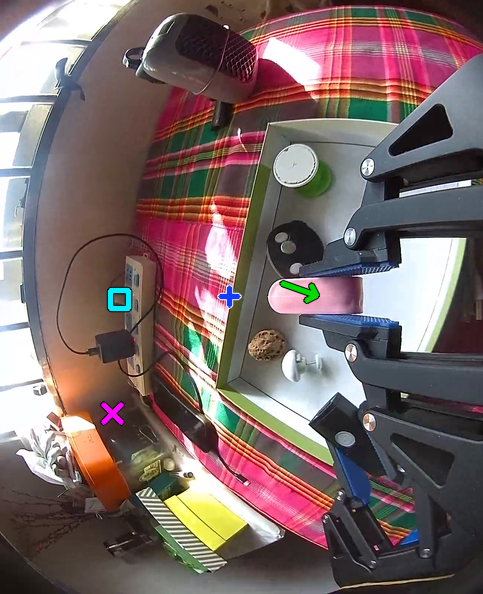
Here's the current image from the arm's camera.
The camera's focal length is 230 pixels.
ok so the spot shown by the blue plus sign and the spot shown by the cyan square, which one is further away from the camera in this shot The spot shown by the cyan square
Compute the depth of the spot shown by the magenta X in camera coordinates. 44.1 cm
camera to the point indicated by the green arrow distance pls 10.7 cm
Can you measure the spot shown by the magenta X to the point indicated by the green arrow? 57.5 cm
